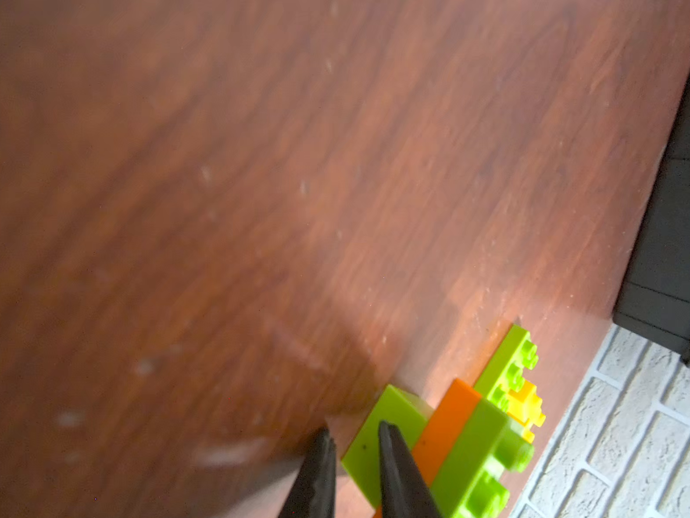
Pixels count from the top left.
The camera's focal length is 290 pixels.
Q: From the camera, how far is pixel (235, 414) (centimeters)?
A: 7.2 centimeters
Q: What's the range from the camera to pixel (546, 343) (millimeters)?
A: 240 millimeters
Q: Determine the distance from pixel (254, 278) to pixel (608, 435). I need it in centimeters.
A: 73.3 centimeters
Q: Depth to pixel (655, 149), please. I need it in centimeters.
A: 25.5 centimeters
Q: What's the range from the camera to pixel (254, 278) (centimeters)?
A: 6.3 centimeters
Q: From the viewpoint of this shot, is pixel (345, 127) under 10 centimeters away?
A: yes
